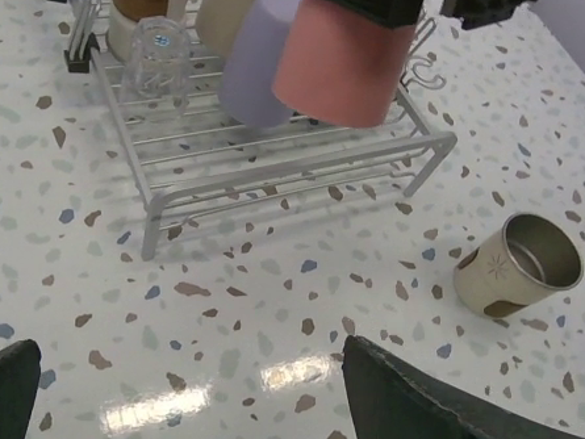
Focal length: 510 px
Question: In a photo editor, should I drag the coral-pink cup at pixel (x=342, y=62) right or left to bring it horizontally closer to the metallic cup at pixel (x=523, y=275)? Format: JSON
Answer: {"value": "right"}

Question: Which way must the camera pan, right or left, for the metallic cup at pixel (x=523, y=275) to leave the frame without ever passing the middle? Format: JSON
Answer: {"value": "left"}

